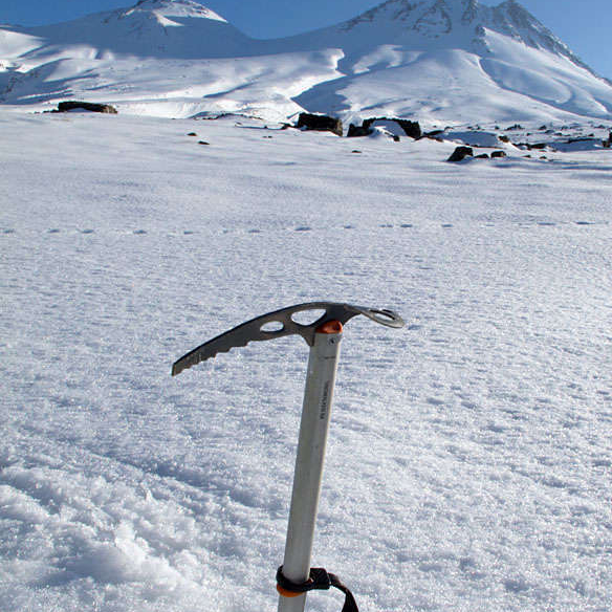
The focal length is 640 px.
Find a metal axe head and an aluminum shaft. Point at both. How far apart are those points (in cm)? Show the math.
Metal axe head: at (285, 328), depth: about 78.0 cm
Aluminum shaft: at (303, 508), depth: about 79.0 cm
Gap across the image: about 22.3 cm
Depth gap = 79.0 - 78.0 = 1.0 cm
Distance = sqrt(gap across the image^2 + depth gap^2) = sqrt(22.3^2 + 1.0^2) = 22.3 cm
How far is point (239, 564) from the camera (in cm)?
124.6
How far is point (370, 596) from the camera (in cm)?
118.6
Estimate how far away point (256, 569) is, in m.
1.23
